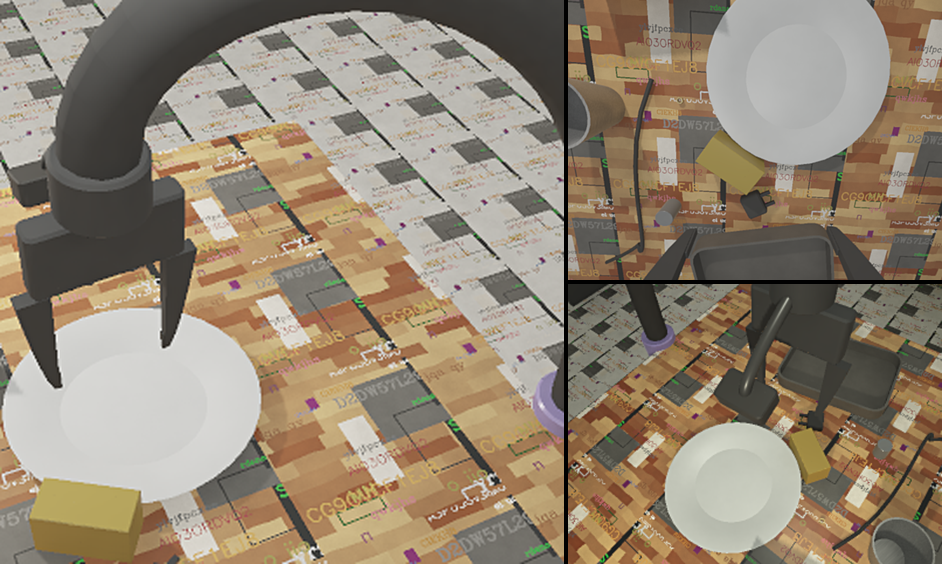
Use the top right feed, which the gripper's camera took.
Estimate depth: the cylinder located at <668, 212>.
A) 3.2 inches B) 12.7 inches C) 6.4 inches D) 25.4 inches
B

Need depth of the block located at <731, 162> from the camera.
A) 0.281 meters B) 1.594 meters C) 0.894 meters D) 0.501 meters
A

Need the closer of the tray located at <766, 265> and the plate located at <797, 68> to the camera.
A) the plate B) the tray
A

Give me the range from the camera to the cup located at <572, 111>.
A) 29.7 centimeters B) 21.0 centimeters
A

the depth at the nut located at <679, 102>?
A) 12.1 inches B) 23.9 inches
A

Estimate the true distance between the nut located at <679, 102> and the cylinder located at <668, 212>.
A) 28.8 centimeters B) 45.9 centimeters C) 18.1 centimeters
C

